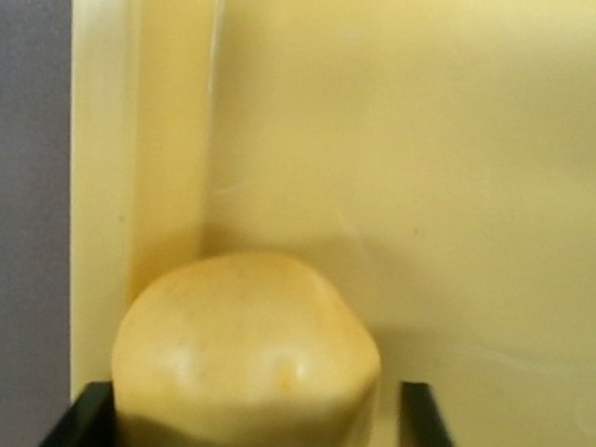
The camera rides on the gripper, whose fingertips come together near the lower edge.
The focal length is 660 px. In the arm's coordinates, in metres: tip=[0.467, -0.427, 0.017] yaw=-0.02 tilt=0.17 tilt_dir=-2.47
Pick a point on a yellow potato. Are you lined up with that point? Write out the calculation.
Yellow potato: pixel (244, 347)
Spot straight below the gripper: (258, 439)
Offset right in the picture ≈ 0.002 m
Offset up in the picture ≈ 0.035 m
Picture right, in the arm's axes = (cos(yaw), sin(yaw)) = (cos(-0.02), sin(-0.02)) = (1.000, -0.020)
Picture up, in the arm's axes = (-sin(yaw), cos(yaw)) = (0.020, 1.000)
Move = offset right · picture right + offset up · picture up = 0.002 · (1.000, -0.020) + 0.035 · (0.020, 1.000) = (0.003, 0.035) m
Target = tip + move = (0.467, -0.427) + (0.003, 0.035) = (0.470, -0.392) m
Distance to move = √(0.003² + 0.035²) = 0.035 m
Lined up (within 0.02 m)? 0.035 ≥ 0.02, so no
